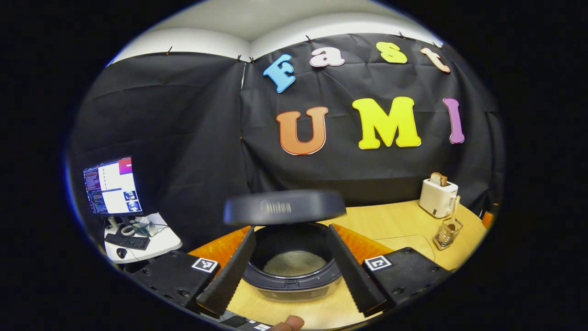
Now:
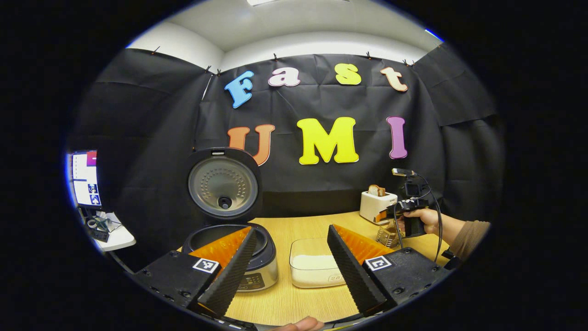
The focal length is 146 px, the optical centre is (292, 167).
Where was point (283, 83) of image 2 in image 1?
[327, 63]
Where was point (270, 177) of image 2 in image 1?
[328, 164]
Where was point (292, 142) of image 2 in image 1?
[349, 125]
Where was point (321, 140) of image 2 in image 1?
[381, 122]
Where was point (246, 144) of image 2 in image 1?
[299, 129]
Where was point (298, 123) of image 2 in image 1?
[354, 104]
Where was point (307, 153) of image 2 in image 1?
[366, 137]
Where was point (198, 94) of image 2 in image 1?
[236, 83]
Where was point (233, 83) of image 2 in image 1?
[271, 68]
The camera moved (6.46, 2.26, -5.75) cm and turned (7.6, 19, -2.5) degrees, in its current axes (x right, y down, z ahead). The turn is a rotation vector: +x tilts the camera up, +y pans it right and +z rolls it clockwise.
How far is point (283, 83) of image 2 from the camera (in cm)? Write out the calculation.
In image 1: (327, 63)
Lens distortion: too large to triangulate
Estimated depth ≈ 86.1 cm
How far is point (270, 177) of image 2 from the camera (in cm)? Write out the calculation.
In image 1: (328, 164)
Lens distortion: small
Without the rotation = (328, 164) rotated by (-7.6, -19, 2.5) degrees = (279, 184)
Shift in x = 279 − 270 = 9 px, too small to triangulate
Estimated depth ≈ 85.3 cm
